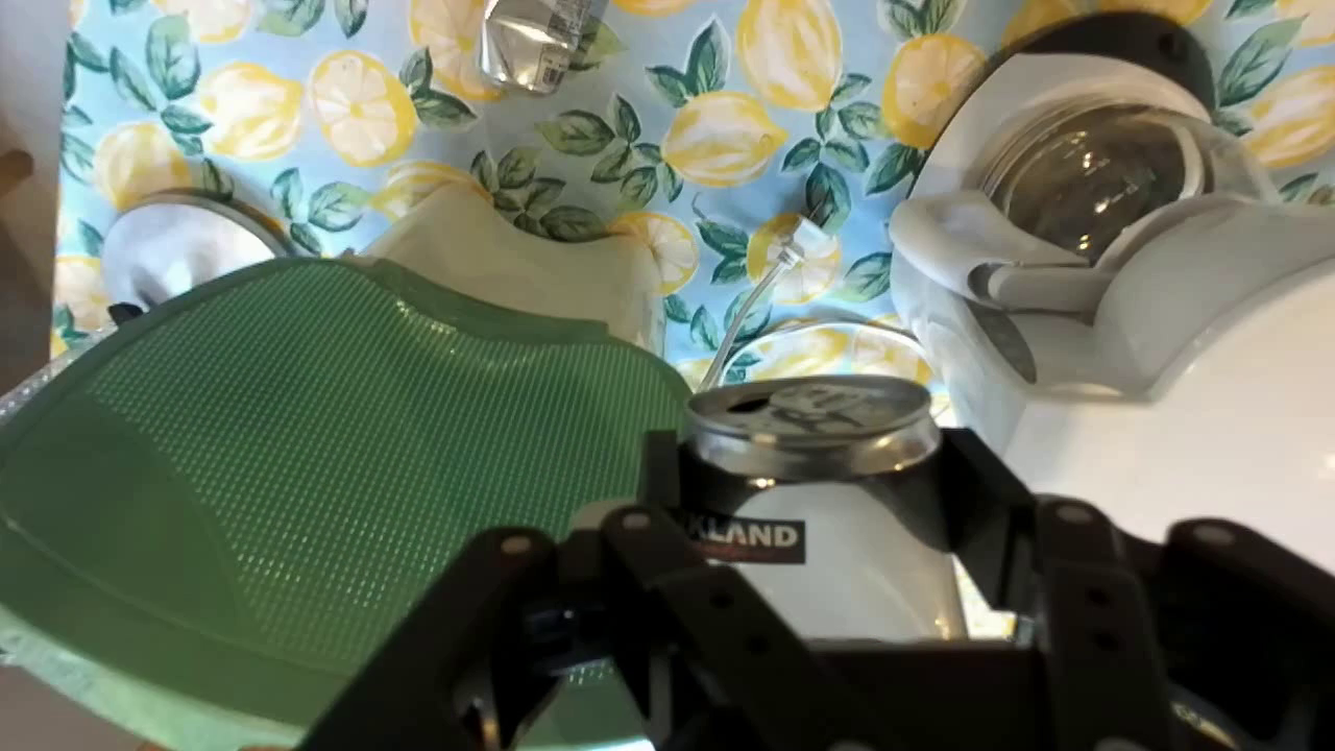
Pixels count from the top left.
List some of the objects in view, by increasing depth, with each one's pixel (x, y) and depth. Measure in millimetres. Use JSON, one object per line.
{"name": "round metal lid", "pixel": [824, 427], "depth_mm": 144}
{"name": "green mesh strainer", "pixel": [228, 502], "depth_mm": 253}
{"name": "white electric kettle", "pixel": [1101, 283], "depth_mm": 395}
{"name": "crushed silver can", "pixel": [530, 46], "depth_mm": 481}
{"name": "beige plastic container", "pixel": [454, 239], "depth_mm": 486}
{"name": "clear glass lid", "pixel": [1073, 179], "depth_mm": 495}
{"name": "round metal lid", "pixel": [167, 245], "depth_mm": 590}

